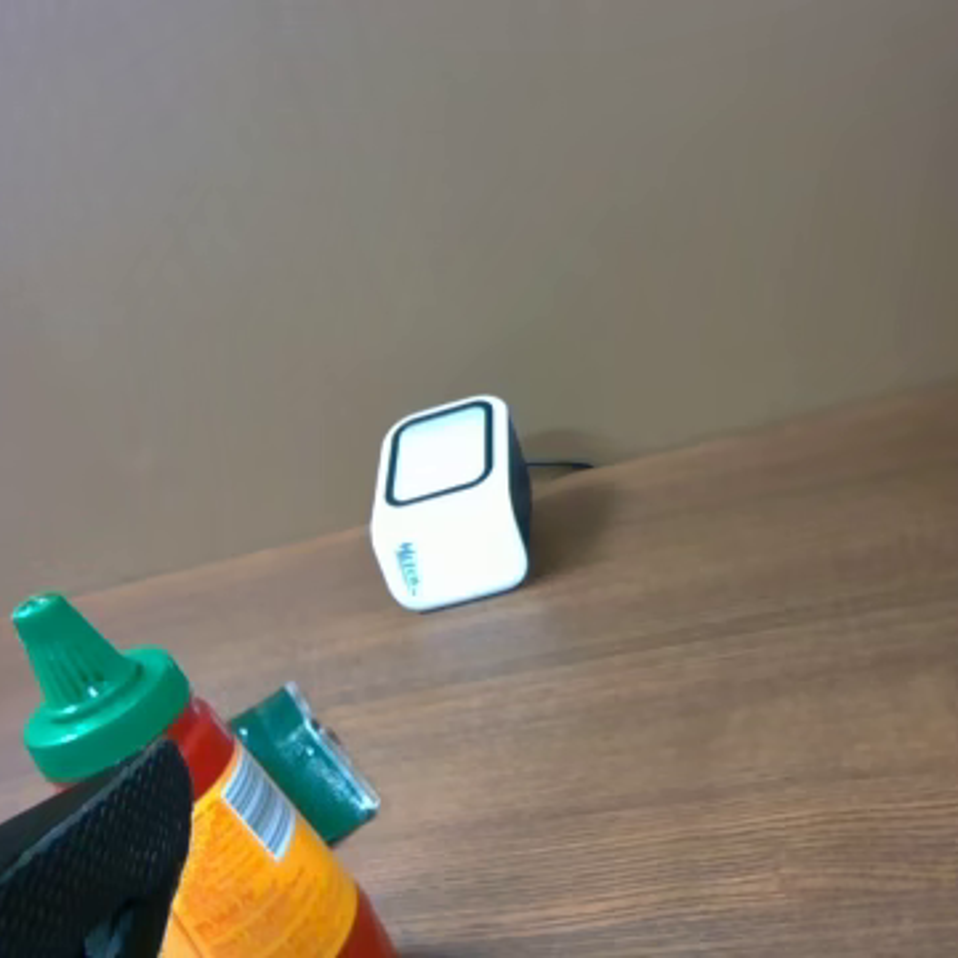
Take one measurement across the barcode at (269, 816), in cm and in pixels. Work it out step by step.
True size ≈ 2.6 cm
Endpoints: (235, 774), (289, 840)
Size in pixels = √((289 − 235)² + (840 − 774)²) = 85 px
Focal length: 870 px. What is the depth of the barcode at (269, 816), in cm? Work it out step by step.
Distance from the camera = focal length × true size ÷ size in pixels = 870 × 2.6 ÷ 85 = 26.6 cm
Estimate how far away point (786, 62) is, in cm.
51.0
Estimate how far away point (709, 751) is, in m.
0.35
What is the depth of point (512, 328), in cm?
60.0
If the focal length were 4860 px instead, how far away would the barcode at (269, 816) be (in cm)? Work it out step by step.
Distance from the camera = focal length × true size ÷ size in pixels = 4860 × 2.6 ÷ 85 = 148.7 cm
